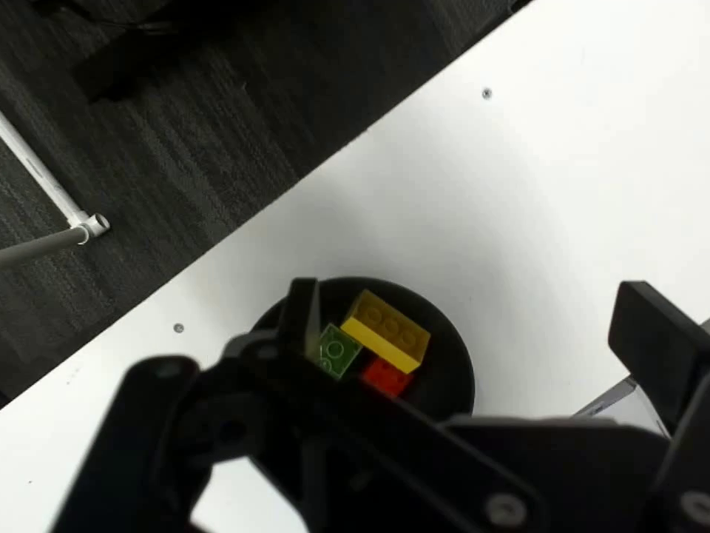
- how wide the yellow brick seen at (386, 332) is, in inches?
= 1.3
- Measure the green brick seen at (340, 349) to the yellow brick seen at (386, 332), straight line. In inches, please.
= 2.0
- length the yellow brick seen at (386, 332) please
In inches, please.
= 2.5
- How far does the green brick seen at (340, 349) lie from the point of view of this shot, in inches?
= 16.4
